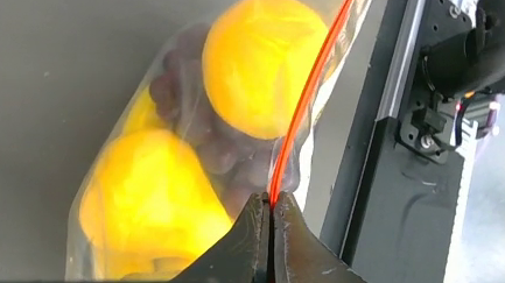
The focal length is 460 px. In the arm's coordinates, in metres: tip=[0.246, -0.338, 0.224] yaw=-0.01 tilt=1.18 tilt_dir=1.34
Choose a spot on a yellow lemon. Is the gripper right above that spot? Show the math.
Yellow lemon: at (153, 214)
Going straight down, the gripper lands at: (197, 222)
Gap right in the picture ≈ -0.018 m
Gap up in the picture ≈ 0.003 m
Picture right, in the arm's axes = (cos(yaw), sin(yaw)) = (cos(-0.01), sin(-0.01)) = (1.000, -0.010)
Picture up, in the arm's axes = (-sin(yaw), cos(yaw)) = (0.010, 1.000)
Move = gap right · picture right + gap up · picture up = -0.018 · (1.000, -0.010) + 0.003 · (0.010, 1.000) = (-0.018, 0.003) m
New position = tip + move = (0.246, -0.338) + (-0.018, 0.003) = (0.228, -0.335) m
Length of the move = √((-0.018)² + 0.003²) = 0.018 m
Lined up (within 0.02 m)? 0.018 < 0.02, so yes
